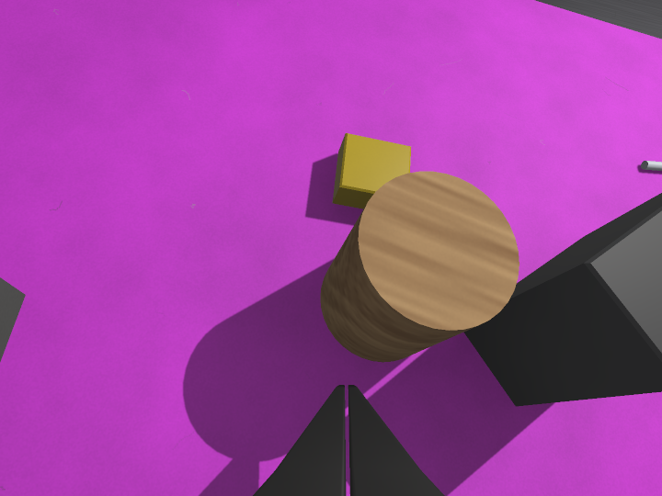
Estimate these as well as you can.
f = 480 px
Please identify which of the block at pixel 367,168 and the cylinder at pixel 419,267 is nearest the camera.
Answer: The cylinder.
Tell me how far into the scene the box at pixel 584,318 sits, measured from the camera. A rough figure will do.
Answer: About 12cm.
Which sits closer to the camera, point 145,230 or point 286,6, in this frame?
Answer: Point 145,230.
Which would the camera see as farther away: point 409,420 or point 582,18?
Answer: Point 582,18.
closer one? point 353,287 / point 249,201
Answer: Point 353,287.
From this vantage point, how far off is point 542,423? A rough figure will do.
Answer: About 17cm.
